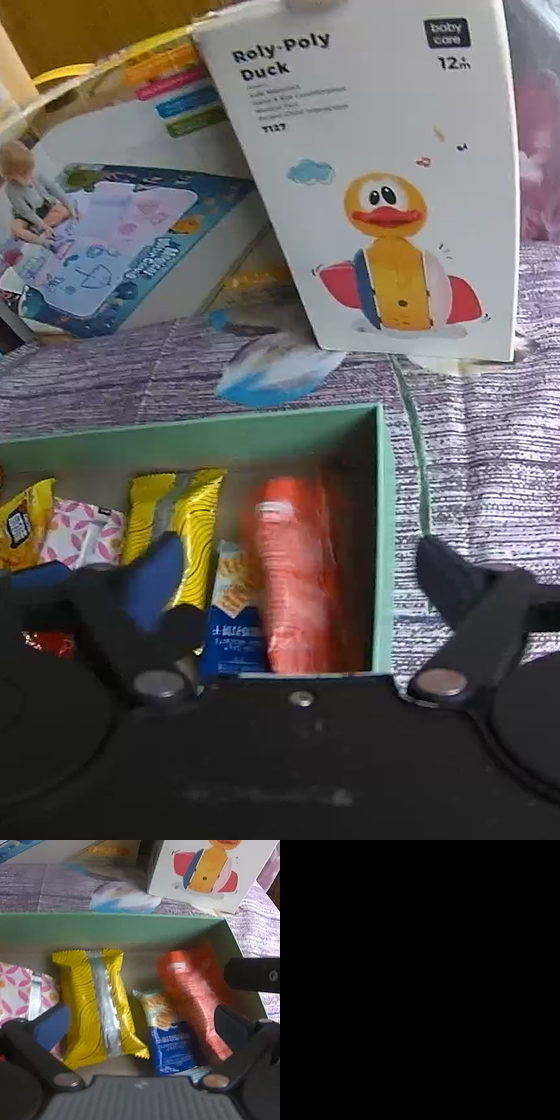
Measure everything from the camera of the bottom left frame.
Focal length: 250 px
How far from the spot at pixel (x=222, y=895) is the long red-orange packet @ (x=192, y=999)? 17.8 centimetres.
the depth at the green box @ (x=56, y=927)? 21.5 centimetres.
What distance is the spot at pixel (x=153, y=904) from the camera at? 31.9 centimetres.
I want to know how far the yellow packet @ (x=96, y=1006) is from the spot at pixel (x=180, y=930). 11.3 centimetres.
Length of the straight line joining the blue cracker packet @ (x=170, y=1036) and the green box @ (x=56, y=927)? 13.8 centimetres.
What's the z-distance of the yellow packet @ (x=96, y=1006) from the camera? 20.2 centimetres.
